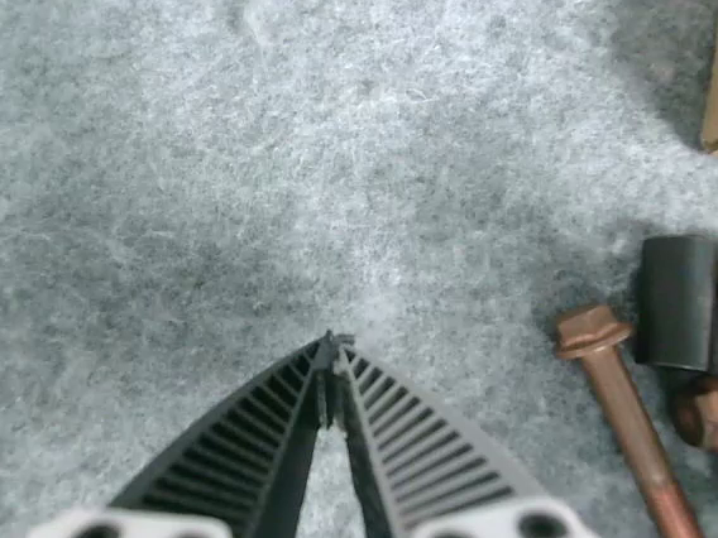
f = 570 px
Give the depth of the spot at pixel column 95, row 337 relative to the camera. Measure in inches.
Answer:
~6.3 inches
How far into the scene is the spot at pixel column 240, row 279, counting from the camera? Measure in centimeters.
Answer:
~16.1 centimeters
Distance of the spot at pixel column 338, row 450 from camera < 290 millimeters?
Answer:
yep
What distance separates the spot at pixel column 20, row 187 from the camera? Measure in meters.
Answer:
~0.167 meters
